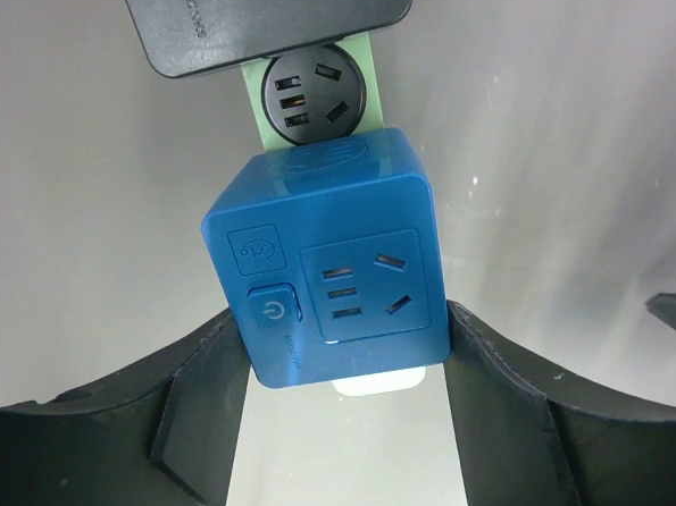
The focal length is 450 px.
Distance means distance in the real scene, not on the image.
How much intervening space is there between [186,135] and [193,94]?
1.7cm

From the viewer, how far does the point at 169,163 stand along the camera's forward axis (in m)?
0.190

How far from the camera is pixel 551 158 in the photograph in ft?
0.702

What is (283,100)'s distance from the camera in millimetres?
152

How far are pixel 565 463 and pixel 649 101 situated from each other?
0.707ft

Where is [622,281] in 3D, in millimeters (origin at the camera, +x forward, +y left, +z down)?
(249, -162, 17)

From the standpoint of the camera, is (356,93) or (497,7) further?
(497,7)

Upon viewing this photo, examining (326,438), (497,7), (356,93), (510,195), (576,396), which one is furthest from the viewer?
(326,438)

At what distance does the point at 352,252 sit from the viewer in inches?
4.52

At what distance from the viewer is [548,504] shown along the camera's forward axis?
0.069 m

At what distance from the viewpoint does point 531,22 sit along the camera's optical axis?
0.189 metres

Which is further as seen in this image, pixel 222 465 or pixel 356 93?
pixel 356 93

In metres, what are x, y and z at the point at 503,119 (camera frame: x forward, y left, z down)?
(0.204, -0.077, -0.062)

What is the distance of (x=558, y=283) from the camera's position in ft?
0.796

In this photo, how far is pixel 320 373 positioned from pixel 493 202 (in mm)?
134

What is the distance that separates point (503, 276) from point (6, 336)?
249 mm

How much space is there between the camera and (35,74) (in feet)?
0.559

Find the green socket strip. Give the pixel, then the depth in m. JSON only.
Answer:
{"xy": [316, 95], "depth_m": 0.151}
